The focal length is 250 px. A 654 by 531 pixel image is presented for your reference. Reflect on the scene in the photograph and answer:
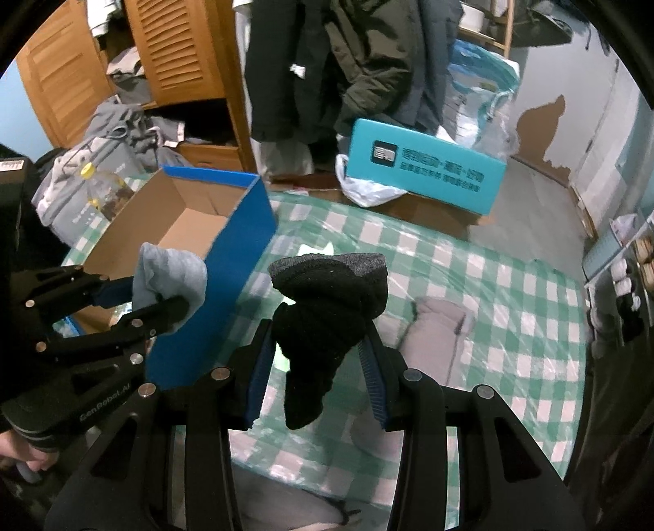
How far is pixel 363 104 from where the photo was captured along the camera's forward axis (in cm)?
42.0

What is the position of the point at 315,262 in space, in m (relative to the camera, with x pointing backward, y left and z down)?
(-0.110, 0.000, -0.001)

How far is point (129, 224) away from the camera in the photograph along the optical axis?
1.106 feet

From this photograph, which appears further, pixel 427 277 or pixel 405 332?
pixel 427 277

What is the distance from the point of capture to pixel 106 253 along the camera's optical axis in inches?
11.87

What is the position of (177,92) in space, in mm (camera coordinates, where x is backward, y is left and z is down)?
(-636, 494, -610)

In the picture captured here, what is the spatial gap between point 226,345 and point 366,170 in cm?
43.6

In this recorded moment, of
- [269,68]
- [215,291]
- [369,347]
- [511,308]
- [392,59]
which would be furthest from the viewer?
[269,68]

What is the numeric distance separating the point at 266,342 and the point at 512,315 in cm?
39.0

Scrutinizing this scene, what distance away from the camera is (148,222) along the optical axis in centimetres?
37.7

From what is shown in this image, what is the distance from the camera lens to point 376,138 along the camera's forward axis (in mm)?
461

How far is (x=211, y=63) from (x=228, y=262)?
2.190 feet

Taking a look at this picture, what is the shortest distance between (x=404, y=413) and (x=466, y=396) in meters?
0.025

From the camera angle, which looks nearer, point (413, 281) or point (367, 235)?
point (413, 281)

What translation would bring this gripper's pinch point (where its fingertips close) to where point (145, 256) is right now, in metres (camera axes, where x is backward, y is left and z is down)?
(-0.001, 0.107, -0.041)

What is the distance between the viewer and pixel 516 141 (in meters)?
0.409

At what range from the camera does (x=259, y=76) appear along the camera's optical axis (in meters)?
0.469

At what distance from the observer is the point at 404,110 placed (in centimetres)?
44.1

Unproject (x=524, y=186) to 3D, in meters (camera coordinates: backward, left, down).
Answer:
(-1.005, -1.163, -0.436)

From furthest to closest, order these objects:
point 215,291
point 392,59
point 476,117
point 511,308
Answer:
point 476,117
point 392,59
point 511,308
point 215,291

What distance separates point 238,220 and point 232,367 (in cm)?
23.3

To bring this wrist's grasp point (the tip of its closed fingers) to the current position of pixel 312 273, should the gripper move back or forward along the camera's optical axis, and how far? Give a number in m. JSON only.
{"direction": "back", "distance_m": 0.023}

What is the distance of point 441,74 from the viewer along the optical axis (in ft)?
1.079

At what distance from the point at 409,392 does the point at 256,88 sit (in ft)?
2.164

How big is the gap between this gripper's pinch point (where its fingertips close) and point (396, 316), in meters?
0.228

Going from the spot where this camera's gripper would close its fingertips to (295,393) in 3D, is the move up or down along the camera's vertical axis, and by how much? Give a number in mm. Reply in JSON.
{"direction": "down", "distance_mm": 22}

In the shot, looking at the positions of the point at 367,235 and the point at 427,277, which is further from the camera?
the point at 367,235
